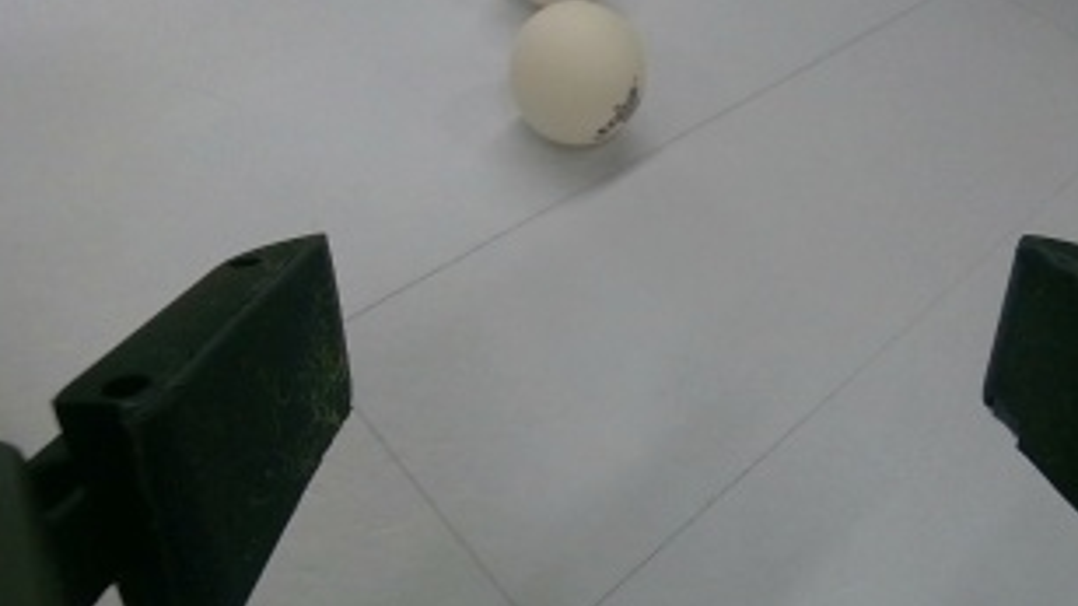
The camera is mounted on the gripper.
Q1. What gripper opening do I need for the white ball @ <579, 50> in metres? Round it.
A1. 0.04 m

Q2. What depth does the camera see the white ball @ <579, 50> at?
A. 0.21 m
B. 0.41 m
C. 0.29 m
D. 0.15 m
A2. A. 0.21 m

